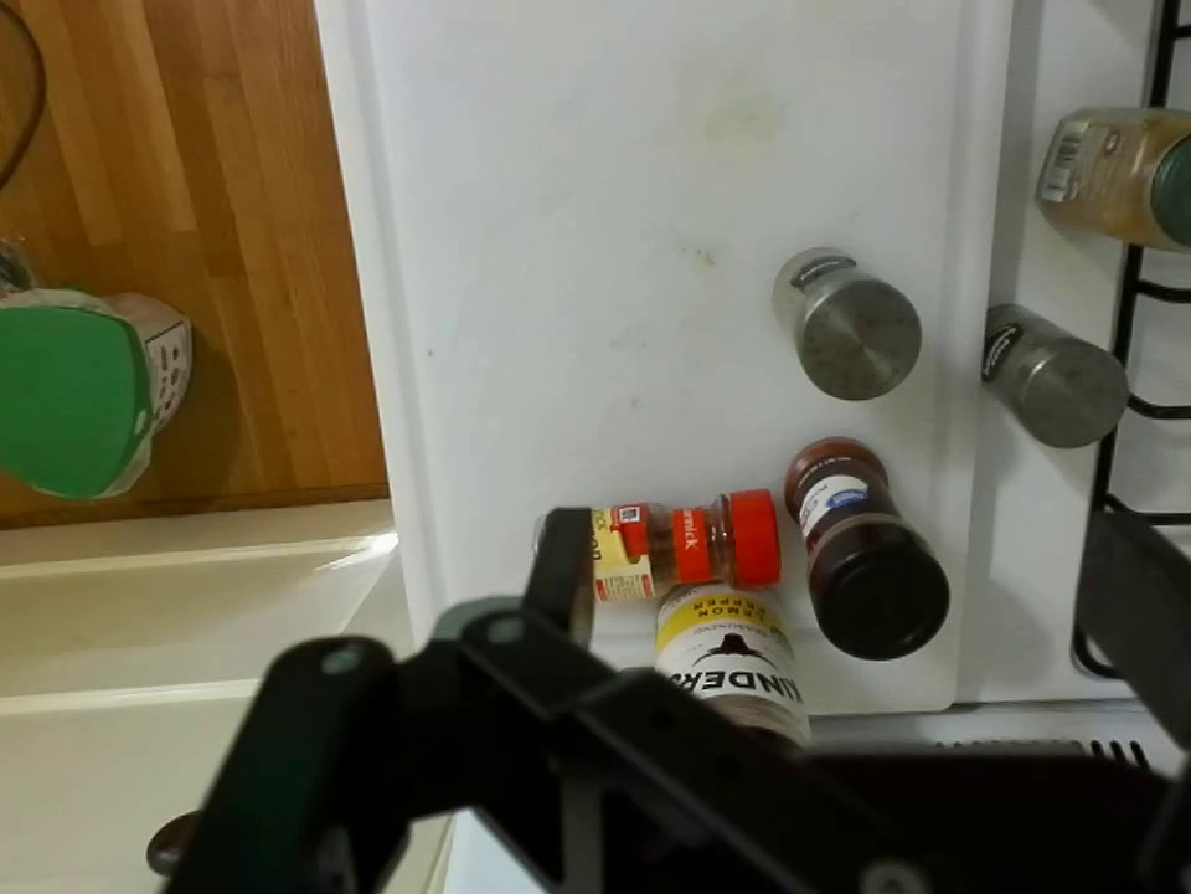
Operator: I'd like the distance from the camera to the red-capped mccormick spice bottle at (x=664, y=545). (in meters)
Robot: roughly 0.411 meters
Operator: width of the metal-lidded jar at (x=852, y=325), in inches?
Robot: roughly 1.7 inches
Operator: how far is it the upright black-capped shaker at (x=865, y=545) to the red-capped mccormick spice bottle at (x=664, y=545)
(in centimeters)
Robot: roughly 10.6 centimeters
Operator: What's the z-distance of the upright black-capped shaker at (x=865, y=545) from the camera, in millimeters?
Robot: roughly 335 millimeters
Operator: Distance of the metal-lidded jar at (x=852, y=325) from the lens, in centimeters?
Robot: roughly 32.6 centimeters
